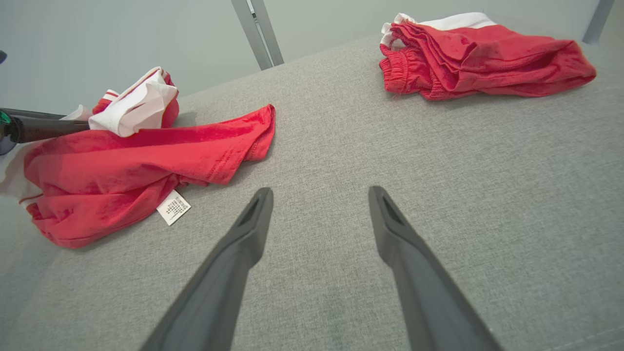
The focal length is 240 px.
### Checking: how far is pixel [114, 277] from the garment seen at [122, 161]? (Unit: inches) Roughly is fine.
The distance is about 4 in.

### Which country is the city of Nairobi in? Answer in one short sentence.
Nairobi is in Kenya.

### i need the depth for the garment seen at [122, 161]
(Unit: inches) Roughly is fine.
Around 9 in.

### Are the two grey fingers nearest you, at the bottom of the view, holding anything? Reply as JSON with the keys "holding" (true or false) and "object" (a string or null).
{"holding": false, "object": null}

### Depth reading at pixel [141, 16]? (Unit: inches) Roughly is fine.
I'd say 24 in.

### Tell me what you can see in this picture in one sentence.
Two open gripper fingers point over a grey fabric-like surface, with a crumpled red and white garment on the left and a bundled red and white one at the upper right.

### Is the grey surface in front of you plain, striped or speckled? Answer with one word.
Speckled

